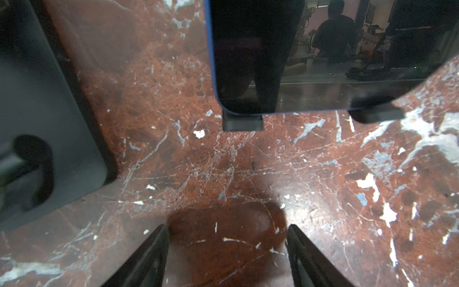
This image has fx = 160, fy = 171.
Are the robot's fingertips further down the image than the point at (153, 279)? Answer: No.
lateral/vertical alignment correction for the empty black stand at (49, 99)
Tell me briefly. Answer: It needs 9.7 cm to the left and 6.8 cm up.
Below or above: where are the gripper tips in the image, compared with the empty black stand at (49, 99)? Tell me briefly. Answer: The gripper tips appear below the empty black stand at (49, 99) in the image.
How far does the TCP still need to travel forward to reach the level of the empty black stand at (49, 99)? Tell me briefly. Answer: Around 2.5 cm forward.
